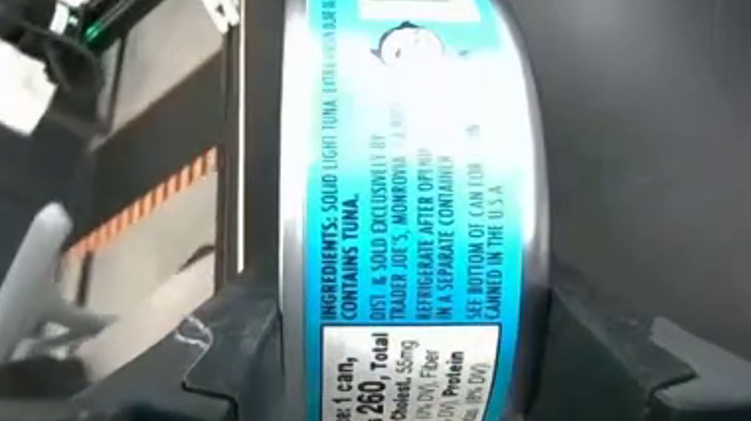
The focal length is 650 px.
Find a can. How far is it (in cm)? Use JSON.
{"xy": [414, 163], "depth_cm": 8.1}
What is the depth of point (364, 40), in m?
0.088
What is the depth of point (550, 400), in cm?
8.2
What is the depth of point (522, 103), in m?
0.086
